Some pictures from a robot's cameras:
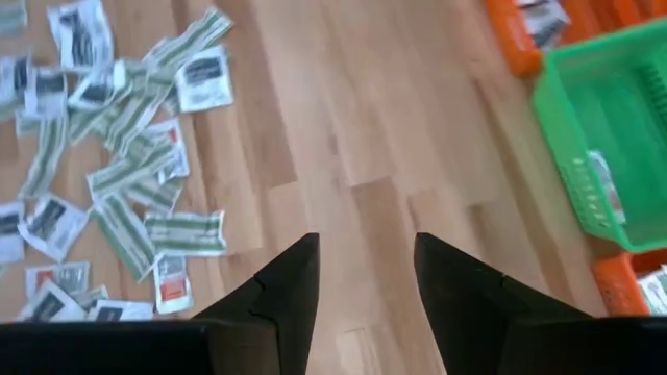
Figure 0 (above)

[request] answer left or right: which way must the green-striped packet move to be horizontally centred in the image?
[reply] right
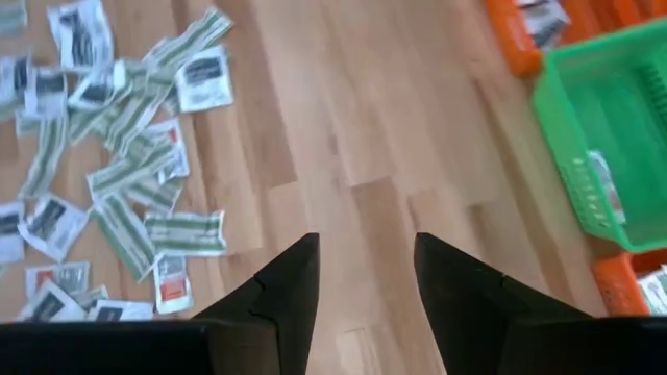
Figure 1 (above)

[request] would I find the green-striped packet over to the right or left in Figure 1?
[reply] left
